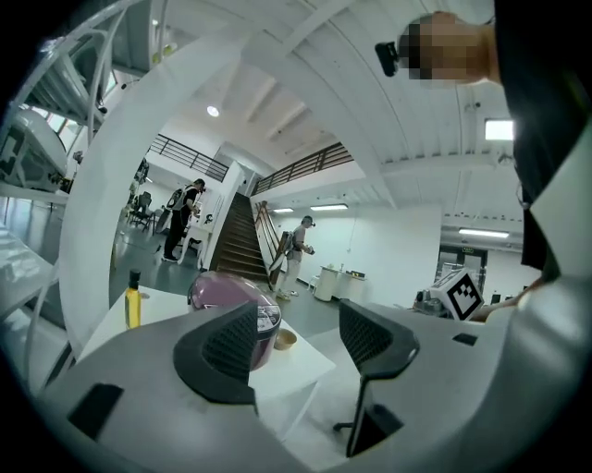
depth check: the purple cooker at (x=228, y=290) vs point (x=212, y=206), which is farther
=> Point (x=212, y=206) is more distant.
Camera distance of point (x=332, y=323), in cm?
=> Approximately 186.5 cm.
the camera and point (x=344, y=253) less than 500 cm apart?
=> Yes
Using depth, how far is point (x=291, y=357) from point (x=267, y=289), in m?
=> About 2.404 m apart.
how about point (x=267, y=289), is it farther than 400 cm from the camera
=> No
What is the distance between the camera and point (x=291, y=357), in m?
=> Close to 0.438 m.
